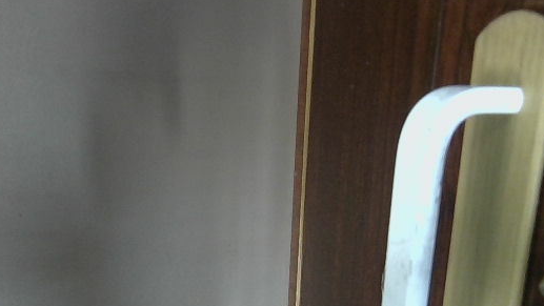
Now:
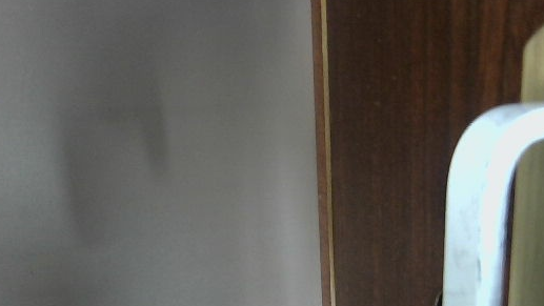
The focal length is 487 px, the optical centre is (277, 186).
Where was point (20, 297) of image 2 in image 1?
[8, 235]
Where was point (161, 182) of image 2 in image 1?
[149, 143]
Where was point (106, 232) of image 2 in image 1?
[94, 185]
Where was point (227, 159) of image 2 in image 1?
[212, 128]
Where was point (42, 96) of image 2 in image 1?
[46, 51]
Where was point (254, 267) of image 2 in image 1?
[228, 233]
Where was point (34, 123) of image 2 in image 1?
[36, 75]
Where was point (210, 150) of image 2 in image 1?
[197, 119]
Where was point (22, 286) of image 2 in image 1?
[11, 226]
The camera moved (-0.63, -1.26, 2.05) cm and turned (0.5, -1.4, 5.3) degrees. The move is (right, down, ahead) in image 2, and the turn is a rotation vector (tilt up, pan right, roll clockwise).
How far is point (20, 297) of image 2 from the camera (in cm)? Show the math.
In image 1: (8, 235)
Lens distortion: small
With the camera's turn undone = (8, 235) rotated by (-0.5, 1.4, -5.3) degrees = (29, 262)
Disparity in y = 262 - 297 = -35 px
Pixels from centre = 262 - 186 = 76 px
Depth = (focal length * move down - pixels from centre * move ahead) / disparity = (487 * (-1.26) - 76 * 2.05) / (-35) = (-613.62 - 155.8) / (-35) = -769.42 / (-35) = 22.0 cm
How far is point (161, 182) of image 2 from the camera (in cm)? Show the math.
In image 1: (149, 143)
Lens distortion: small
With the camera's turn undone = (149, 143) rotated by (-0.5, 1.4, -5.3) degrees = (159, 159)
Disparity in y = 159 - 182 = -23 px
Pixels from centre = 159 - 186 = -27 px
Depth = (focal length * move down - pixels from centre * move ahead) / disparity = (487 * (-1.26) - (-27) * 2.05) / (-23) = (-613.62 - (-55.35)) / (-23) = -558.27 / (-23) = 24.3 cm
